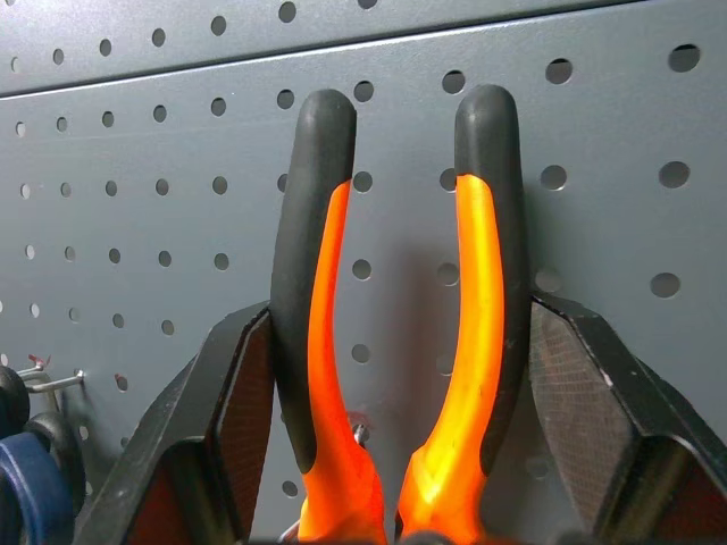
**Give me the range from the camera to the orange-and-black pliers at (331, 285).**
8 centimeters.

**need distance the orange-and-black pliers at (331, 285) to the point at (526, 270)**
4 centimeters.

**What's the camera depth reading for the point at (526, 270)?**
9 centimeters.

**Checking: how far is the point at (360, 48) from my camera right now?**
13 centimeters.

